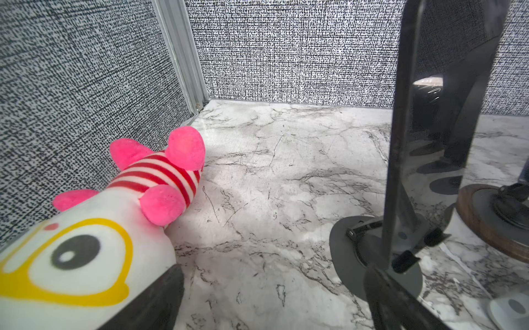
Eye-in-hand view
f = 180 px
- Going by the picture, should the plush toy at (85, 251) be shifted right or left to make it less off-centre?
- right
- To push the plush toy at (85, 251) aside, should the gripper travel along the right or left part of the frame?
- left
